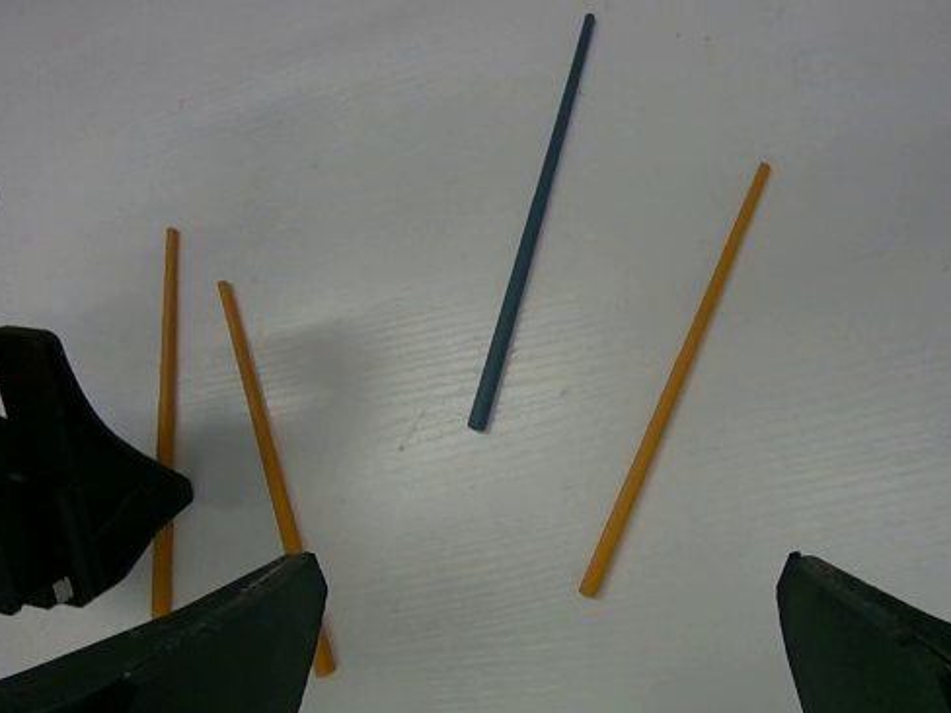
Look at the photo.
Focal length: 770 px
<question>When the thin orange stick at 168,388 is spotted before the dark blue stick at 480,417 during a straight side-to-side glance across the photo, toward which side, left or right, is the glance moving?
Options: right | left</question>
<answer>right</answer>
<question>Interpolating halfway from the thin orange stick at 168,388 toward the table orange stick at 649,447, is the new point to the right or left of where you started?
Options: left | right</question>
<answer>right</answer>
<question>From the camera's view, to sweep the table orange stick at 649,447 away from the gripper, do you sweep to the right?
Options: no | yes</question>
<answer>yes</answer>
